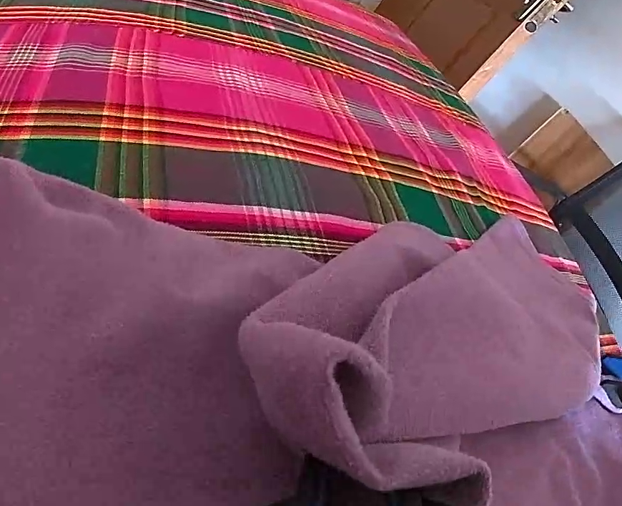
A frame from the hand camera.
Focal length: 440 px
Q: Report the depth value at the spot at <176, 45>.
A: 26.1 cm, roughly.
Q: how far away is the spot at <620, 391> from the spot at <176, 45>
A: About 37.1 cm apart.
Q: What distance separates the spot at <585, 92> from the camera?
A: The camera is 107.7 cm from the spot at <585, 92>.
Q: Depth-wise, how much farther is the spot at <599, 195> than the spot at <489, 186>?
A: My estimate is 61.8 cm.
Q: i need the depth for the spot at <583, 250>
A: About 101.8 cm from the camera.
Q: From the camera, how far is the spot at <311, 205>?
A: I'd say 21.2 cm.
